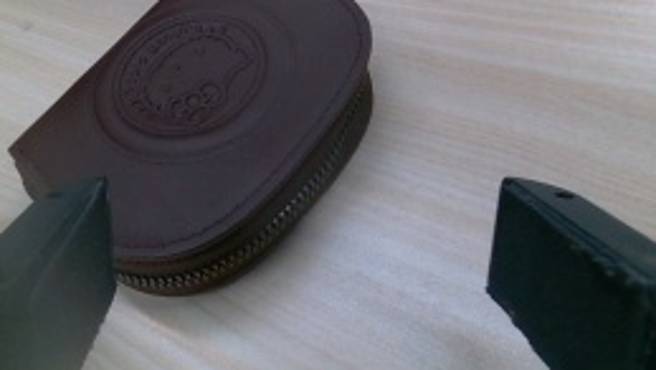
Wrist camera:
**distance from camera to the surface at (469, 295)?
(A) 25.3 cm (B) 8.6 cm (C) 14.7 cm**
C

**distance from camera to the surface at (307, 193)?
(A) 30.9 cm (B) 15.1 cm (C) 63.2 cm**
B

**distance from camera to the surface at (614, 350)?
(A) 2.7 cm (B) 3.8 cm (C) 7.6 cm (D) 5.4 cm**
C

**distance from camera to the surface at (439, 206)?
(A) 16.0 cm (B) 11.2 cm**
A

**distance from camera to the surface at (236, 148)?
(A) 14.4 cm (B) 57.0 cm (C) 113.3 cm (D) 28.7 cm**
A

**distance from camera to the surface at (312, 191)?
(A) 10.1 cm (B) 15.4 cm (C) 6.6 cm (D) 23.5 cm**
B

